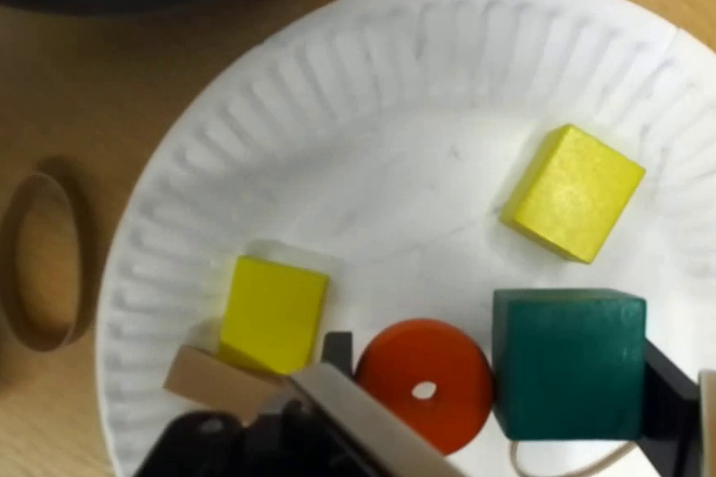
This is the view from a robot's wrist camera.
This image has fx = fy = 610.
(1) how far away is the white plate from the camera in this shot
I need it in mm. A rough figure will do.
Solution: About 182mm.
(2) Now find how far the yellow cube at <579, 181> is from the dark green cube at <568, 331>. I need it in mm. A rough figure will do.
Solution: About 56mm.
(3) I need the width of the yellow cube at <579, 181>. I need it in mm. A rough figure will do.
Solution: About 30mm.
